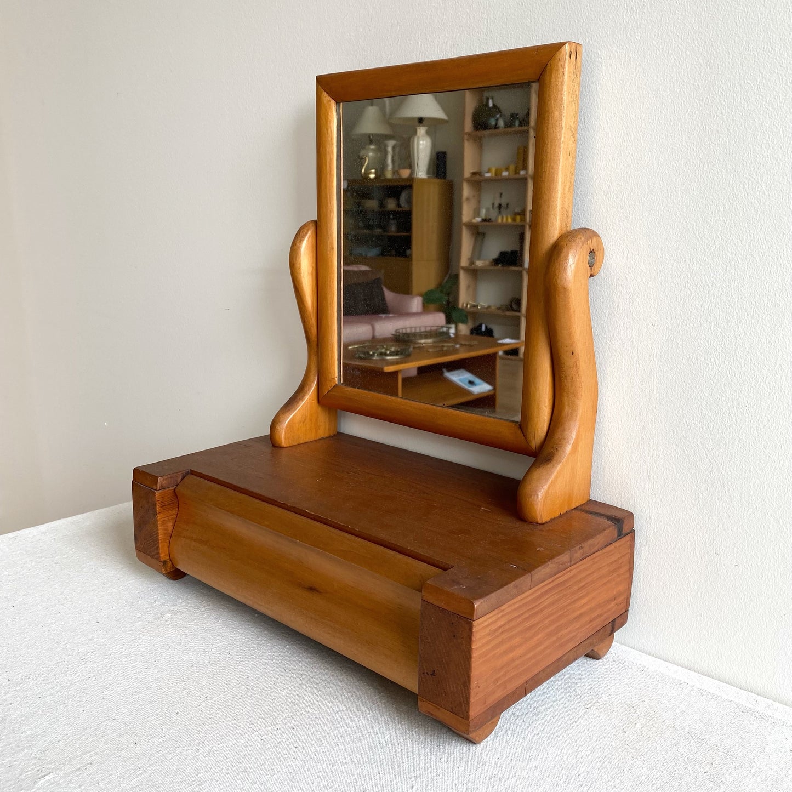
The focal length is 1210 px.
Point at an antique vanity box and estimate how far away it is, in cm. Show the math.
Location: (408, 512)
Opposite edges: (393, 679), (474, 56)
Apparent size = sqrt((474 - 393)^2 + (679 - 56)^2) = 628 px
True size: about 49.1 cm
Distance from the camera = focal length * true size / apparent size = 1210 * 49.1 / 628 = 94.6 cm
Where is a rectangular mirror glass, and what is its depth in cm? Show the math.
Location: (437, 246)
Opposite edges: (432, 403), (442, 94)
Apparent size = sqrt((442 - 432)^2 + (403 - 94)^2) = 309 px
True size: about 25.9 cm
Distance from the camera = focal length * true size / apparent size = 1210 * 25.9 / 309 = 101.4 cm
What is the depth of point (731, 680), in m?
0.931
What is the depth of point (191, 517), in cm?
102.6
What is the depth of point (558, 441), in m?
0.930
